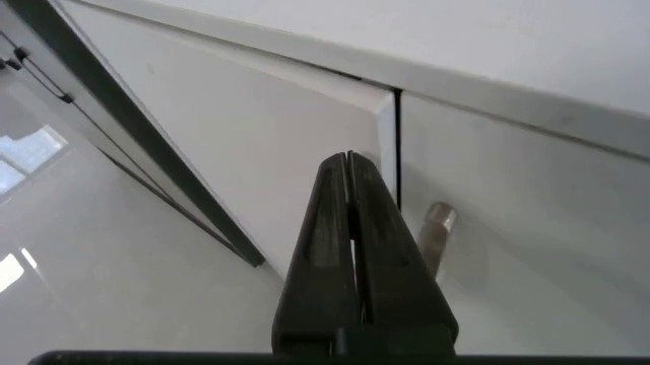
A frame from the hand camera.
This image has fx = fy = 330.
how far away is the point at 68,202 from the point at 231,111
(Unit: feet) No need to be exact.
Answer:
About 5 feet.
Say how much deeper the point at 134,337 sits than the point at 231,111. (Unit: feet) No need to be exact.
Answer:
About 3 feet.
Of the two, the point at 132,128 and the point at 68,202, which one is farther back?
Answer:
The point at 68,202.
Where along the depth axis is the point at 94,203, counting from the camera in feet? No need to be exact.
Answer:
About 4 feet.
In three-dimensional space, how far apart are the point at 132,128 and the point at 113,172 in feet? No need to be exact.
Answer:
About 3 feet.
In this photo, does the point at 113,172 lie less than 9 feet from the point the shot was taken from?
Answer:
Yes.
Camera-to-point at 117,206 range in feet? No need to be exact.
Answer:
About 4 feet.
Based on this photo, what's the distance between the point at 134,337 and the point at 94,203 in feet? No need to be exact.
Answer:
About 2 feet.
